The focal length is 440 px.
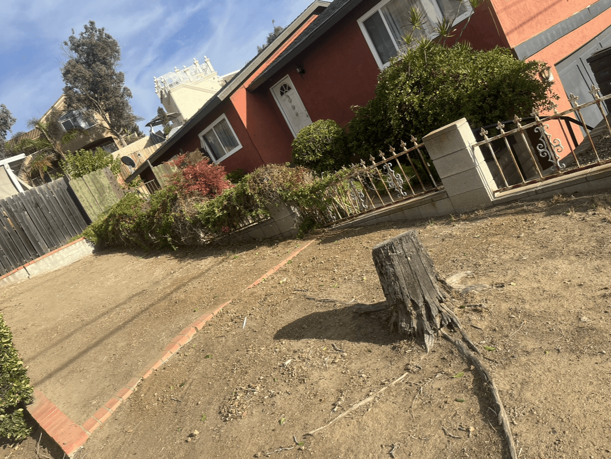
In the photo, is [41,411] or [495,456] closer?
[495,456]

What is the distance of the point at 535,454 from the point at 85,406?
180 inches

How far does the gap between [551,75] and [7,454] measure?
11.7 m

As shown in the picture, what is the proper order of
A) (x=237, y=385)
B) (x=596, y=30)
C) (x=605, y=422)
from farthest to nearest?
(x=596, y=30) → (x=237, y=385) → (x=605, y=422)

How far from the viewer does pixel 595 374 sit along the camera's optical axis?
2819 mm

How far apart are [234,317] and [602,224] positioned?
14.2 ft

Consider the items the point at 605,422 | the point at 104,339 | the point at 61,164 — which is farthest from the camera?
the point at 61,164

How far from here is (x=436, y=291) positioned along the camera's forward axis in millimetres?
3798

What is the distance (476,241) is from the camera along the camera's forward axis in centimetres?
543

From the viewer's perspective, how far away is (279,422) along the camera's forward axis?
3472 millimetres

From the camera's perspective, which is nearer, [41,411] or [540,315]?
[540,315]

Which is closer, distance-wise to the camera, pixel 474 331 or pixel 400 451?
pixel 400 451

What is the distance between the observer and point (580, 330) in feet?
10.7

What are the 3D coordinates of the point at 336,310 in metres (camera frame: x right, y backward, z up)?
(0.34, -4.80, -0.89)

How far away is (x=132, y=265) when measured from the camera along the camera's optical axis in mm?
9927

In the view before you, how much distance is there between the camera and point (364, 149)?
947 cm

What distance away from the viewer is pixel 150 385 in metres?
4.87

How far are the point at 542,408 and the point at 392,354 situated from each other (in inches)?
49.3

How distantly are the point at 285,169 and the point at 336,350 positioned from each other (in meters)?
4.82

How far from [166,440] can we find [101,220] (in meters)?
9.74

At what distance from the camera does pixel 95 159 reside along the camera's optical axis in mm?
21348

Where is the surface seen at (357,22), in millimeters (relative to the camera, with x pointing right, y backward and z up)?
(1293, -11050, 5188)

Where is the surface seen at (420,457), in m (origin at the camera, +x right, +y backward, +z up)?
(0.70, -2.68, -1.38)
